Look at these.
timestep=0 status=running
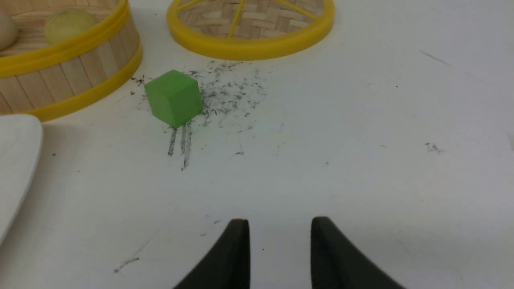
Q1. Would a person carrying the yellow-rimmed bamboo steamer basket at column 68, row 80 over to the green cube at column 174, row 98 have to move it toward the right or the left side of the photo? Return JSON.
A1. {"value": "right"}

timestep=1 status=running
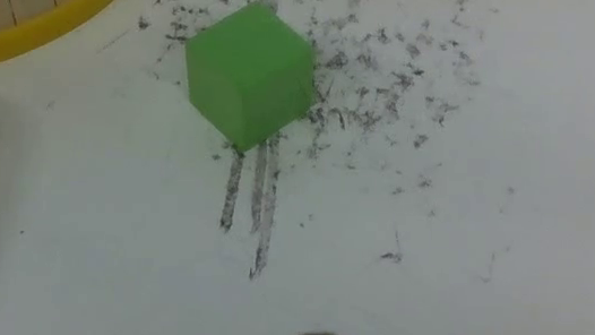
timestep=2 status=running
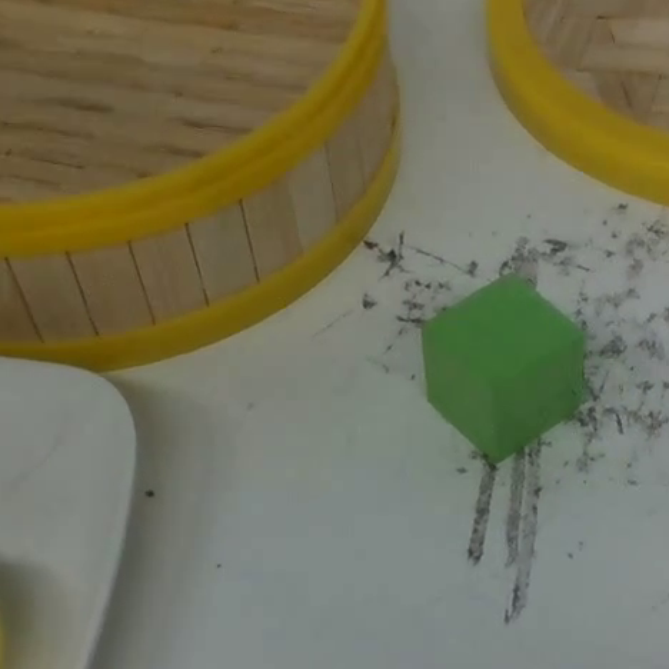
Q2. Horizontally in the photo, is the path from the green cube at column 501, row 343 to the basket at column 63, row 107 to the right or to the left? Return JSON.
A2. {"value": "left"}

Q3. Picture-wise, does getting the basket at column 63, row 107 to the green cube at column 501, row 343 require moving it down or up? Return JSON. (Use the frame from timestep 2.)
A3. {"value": "down"}

